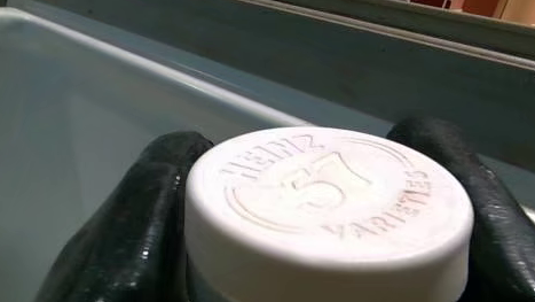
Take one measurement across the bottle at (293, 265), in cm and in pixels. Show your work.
Actual span ~ 3.5 cm
Endpoints: (188, 260), (466, 274)
Apparent span = sqrt((466 - 188)**2 + (274 - 260)**2) = 278 px
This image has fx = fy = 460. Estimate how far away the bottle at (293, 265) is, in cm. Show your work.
Distance = focal length * actual span / apparent span = 460 * 3.5 / 278 = 5.8 cm
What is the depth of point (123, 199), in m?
0.068
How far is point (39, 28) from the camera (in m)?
0.206
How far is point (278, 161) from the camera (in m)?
0.071
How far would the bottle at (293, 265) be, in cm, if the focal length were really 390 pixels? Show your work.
Distance = focal length * actual span / apparent span = 390 * 3.5 / 278 = 4.9 cm
